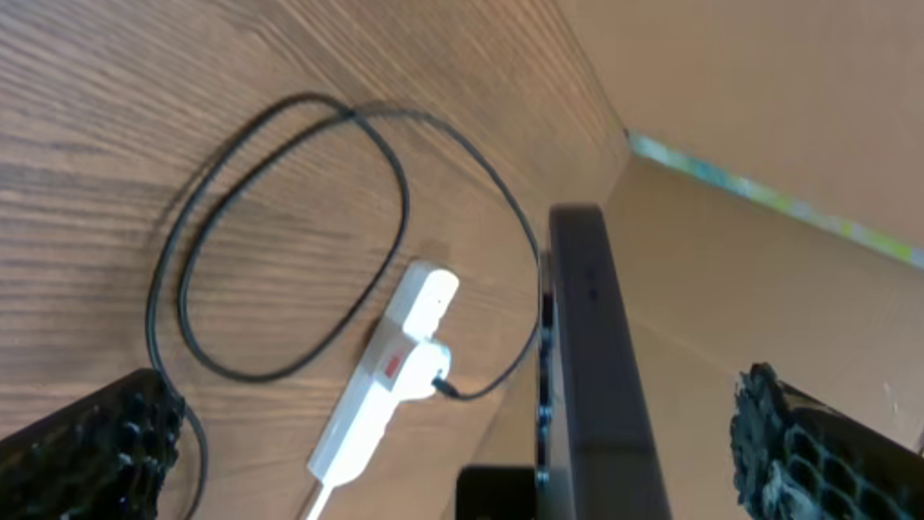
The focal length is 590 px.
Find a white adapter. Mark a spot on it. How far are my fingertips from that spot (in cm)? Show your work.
Where the fingertips would meet: at (458, 403), depth ~ 9.5 cm
White adapter: at (403, 363), depth ~ 46.5 cm
Ahead = object depth - fingertip depth = 46.5 - 9.5 = 37.0 cm
Right of the fingertips ~ -4.7 cm
Down from the fingertips ~ 9.9 cm
Straight-line distance = sqrt(ahead**2 + right**2 + down**2) = sqrt(37.0**2 + (-4.7)**2 + 9.9**2) = 38.6 cm
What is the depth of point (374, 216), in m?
0.438
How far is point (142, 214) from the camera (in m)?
0.290
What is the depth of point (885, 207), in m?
0.584
